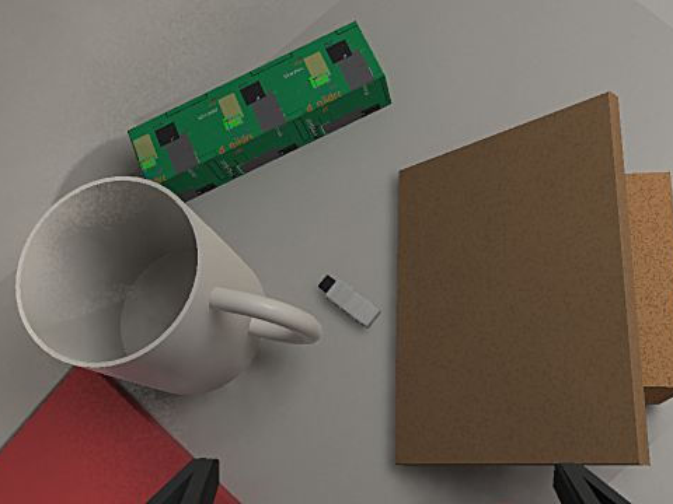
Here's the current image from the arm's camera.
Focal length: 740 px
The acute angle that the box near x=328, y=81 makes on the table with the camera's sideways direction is 23 deg.
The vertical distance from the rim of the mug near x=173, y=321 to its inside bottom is 9 cm.
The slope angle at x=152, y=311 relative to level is 0 deg.
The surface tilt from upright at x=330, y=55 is 90 deg.
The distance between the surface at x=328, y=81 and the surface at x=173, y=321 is 15 cm.
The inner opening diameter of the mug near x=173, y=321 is 8 cm.
